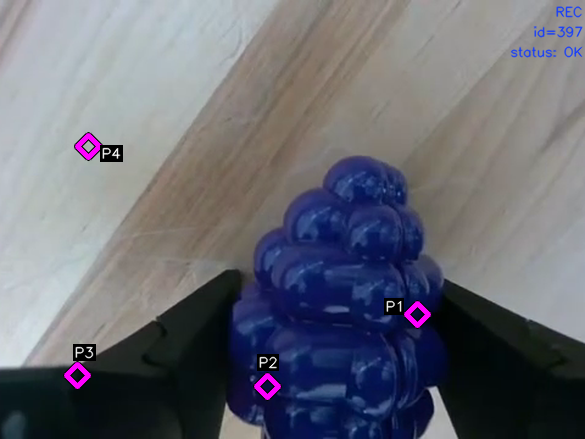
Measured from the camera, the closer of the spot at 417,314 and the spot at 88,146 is the spot at 417,314.
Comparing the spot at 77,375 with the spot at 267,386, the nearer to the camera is the spot at 77,375.
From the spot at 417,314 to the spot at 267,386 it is 3 cm.
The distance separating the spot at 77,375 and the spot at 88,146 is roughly 7 cm.
